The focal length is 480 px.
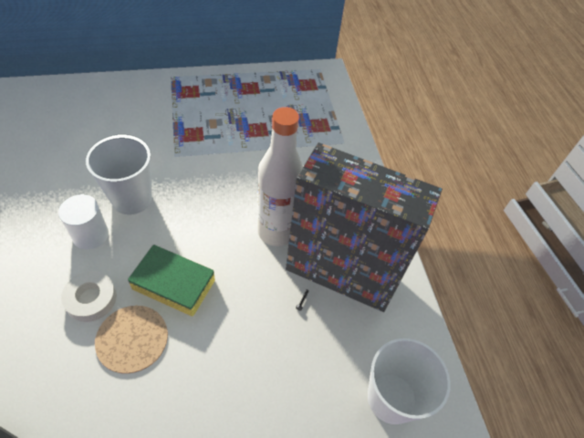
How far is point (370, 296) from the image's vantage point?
0.648 metres

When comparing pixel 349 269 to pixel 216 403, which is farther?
pixel 349 269

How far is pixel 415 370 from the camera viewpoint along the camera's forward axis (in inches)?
22.99

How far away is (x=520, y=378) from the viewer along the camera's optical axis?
1.448 meters

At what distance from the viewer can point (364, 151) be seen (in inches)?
33.25

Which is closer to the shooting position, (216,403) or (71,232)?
(216,403)

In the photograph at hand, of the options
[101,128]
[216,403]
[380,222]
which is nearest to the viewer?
[380,222]

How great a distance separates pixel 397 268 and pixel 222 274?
0.826ft

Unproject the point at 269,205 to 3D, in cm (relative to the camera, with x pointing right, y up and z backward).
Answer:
(-3.0, 1.8, -64.1)

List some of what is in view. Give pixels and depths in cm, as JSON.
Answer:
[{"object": "box", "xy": [357, 224], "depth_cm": 54.4}, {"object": "cylinder", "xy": [84, 222], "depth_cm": 64.5}, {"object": "cup", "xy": [407, 381], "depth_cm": 60.7}, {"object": "sponge", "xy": [172, 279], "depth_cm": 64.2}]

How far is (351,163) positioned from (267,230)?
7.66 inches

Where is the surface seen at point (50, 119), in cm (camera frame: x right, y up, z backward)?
(-42.2, 17.5, -83.8)

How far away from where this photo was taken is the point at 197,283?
641mm

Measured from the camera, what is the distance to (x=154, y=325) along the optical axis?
2.062ft

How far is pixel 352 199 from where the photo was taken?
1.690 ft

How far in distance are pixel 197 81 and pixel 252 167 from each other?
242 millimetres

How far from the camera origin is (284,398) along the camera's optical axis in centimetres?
59.0

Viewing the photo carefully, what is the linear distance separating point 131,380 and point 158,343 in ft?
0.175
